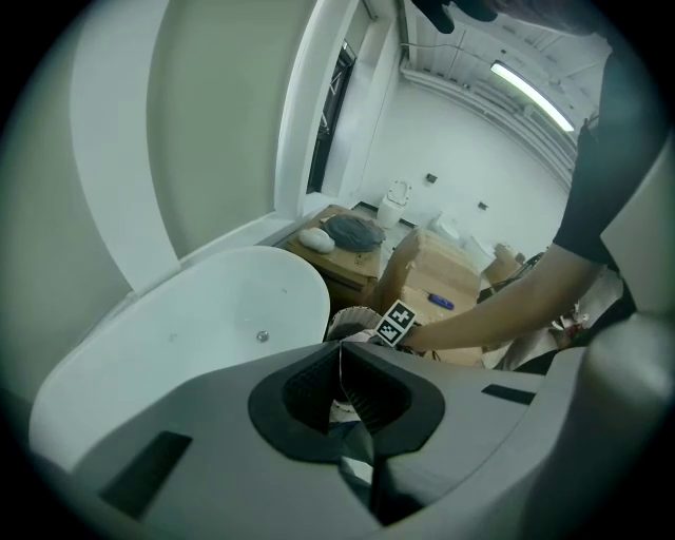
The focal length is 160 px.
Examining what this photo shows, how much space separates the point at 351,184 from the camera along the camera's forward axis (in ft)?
7.339

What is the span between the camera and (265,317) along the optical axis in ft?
2.816

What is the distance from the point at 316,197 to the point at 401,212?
6.113ft

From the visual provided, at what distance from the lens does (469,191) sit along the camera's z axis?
2.584 meters

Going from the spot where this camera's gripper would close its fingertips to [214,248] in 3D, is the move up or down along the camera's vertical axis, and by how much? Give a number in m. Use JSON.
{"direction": "up", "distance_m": 0.160}

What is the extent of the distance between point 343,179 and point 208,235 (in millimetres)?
1629

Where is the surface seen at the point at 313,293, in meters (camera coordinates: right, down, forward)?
(-0.122, 0.120, 0.717)

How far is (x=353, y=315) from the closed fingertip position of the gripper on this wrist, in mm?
740

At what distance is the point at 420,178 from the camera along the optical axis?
280.1 centimetres

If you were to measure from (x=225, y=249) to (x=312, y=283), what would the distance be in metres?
0.545

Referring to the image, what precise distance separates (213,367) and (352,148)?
229.0cm

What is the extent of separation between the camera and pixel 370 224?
1.058m

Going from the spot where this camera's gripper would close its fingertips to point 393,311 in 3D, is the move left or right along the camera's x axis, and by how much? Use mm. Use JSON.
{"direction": "right", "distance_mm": 125}

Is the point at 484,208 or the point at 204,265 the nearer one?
the point at 204,265

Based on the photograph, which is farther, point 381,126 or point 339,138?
point 381,126

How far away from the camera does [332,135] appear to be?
1.539m

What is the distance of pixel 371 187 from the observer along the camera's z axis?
317.6 cm

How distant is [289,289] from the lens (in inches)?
32.09

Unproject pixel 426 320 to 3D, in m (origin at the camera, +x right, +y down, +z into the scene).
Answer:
(0.483, 0.296, 0.811)

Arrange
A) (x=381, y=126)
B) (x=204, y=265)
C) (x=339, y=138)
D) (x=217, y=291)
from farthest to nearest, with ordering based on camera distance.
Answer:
(x=381, y=126), (x=339, y=138), (x=217, y=291), (x=204, y=265)

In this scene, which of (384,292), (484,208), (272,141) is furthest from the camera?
(484,208)

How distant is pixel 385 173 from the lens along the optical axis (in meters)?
2.941

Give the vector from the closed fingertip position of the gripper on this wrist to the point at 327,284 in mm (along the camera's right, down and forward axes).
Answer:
(-76, 34, 716)

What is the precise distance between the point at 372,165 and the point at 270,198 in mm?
2672

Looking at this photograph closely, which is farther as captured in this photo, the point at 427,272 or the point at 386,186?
the point at 386,186

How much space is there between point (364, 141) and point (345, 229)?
5.897 ft

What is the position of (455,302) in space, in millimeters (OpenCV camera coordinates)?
(810, 245, 976)
